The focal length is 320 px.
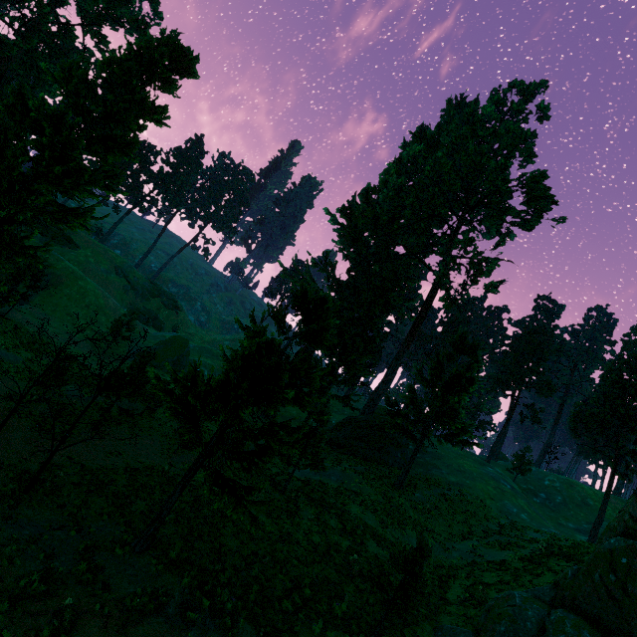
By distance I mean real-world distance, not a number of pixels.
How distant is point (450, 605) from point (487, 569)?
5102 mm

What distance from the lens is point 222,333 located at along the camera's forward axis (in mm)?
78125

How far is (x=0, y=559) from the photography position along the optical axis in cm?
932

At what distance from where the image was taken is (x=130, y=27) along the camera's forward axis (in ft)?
152

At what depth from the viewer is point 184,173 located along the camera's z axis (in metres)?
67.2

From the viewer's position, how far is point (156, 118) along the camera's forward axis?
64.8 feet

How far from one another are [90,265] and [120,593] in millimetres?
56781

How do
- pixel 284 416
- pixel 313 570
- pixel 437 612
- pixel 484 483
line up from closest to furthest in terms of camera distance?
1. pixel 313 570
2. pixel 437 612
3. pixel 484 483
4. pixel 284 416

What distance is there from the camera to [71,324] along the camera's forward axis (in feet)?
128

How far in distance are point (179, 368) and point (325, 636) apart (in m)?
35.4

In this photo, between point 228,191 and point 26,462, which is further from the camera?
point 228,191

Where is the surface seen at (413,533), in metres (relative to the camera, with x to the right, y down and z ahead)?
(6.68, 15.14, 22.38)

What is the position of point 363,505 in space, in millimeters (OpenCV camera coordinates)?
(3184, 13120, 22391)

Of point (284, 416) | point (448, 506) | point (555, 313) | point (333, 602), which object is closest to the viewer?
point (333, 602)

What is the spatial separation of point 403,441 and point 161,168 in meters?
66.5

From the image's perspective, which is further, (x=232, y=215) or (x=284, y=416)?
(x=232, y=215)

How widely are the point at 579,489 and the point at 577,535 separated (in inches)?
552

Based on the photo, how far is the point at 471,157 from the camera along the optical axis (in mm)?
38500

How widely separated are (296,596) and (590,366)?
3254 inches

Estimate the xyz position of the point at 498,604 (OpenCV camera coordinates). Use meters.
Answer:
(6.72, 10.70, 11.91)

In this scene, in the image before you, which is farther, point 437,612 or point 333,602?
point 437,612

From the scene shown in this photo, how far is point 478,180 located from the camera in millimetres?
40906

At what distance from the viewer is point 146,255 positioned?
7050cm
